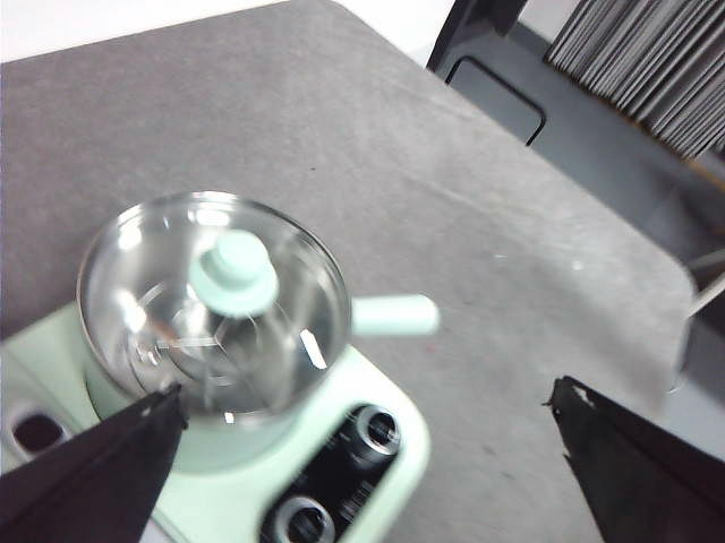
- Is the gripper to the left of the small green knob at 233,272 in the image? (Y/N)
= N
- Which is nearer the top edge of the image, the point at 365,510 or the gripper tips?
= the gripper tips
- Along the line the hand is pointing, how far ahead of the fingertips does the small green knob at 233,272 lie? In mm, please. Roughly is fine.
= 155
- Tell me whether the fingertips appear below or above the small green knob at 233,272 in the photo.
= below
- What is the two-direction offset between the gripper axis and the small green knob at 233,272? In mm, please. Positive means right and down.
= (-75, 26)
